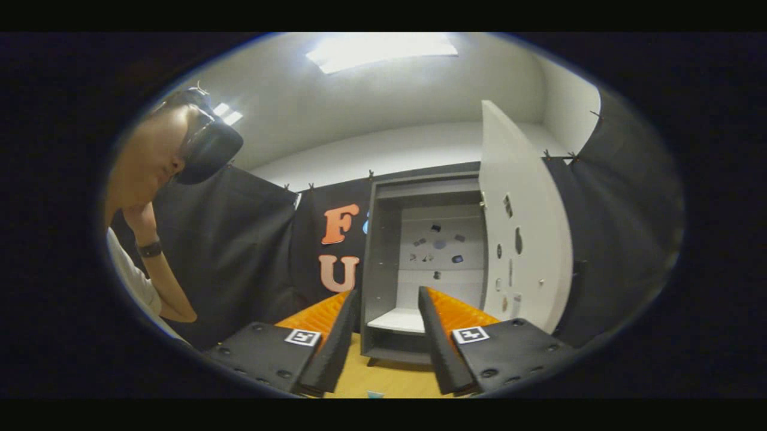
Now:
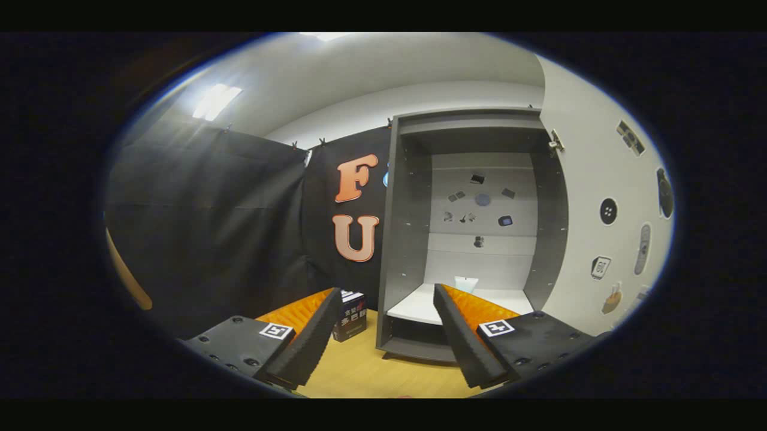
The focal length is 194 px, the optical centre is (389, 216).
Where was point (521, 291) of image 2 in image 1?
hidden
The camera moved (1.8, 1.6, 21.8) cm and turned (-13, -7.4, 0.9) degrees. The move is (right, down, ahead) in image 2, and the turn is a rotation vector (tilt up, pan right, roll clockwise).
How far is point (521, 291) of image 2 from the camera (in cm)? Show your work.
In image 1: hidden, so can't triangulate
Estimated depth ≈ 56.4 cm
